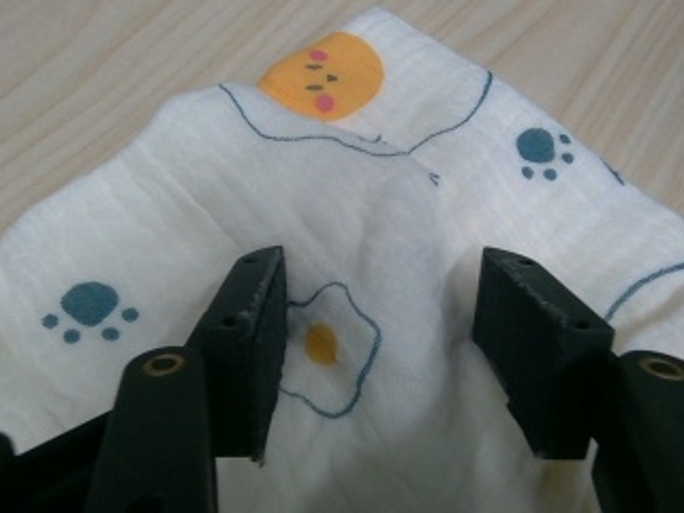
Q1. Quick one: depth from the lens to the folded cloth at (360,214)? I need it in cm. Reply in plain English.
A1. 9.8 centimeters from the camera.

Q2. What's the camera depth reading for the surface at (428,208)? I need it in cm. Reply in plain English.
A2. Estimated at 10.4 centimeters.

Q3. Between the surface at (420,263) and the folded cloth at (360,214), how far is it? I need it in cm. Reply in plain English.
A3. Looks like 1.6 centimeters.

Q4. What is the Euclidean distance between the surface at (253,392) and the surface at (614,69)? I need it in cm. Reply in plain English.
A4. Just about 15.1 centimeters.

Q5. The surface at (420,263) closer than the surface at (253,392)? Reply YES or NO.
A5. NO

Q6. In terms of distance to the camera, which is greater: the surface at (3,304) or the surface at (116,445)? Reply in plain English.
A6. Farther: the surface at (3,304)

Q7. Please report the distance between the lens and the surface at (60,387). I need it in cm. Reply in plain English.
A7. I'd estimate 9.3 centimeters.

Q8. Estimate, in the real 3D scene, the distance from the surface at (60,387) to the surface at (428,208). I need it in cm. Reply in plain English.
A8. Around 8.5 centimeters.

